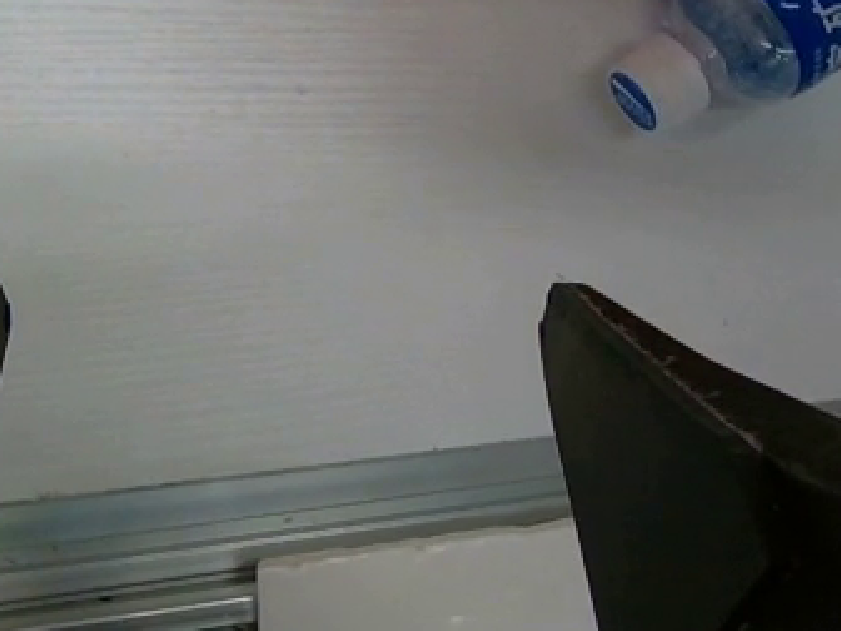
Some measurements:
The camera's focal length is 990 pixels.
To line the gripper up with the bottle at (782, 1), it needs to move 6.3 inches right.
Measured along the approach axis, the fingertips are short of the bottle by 6.7 inches.
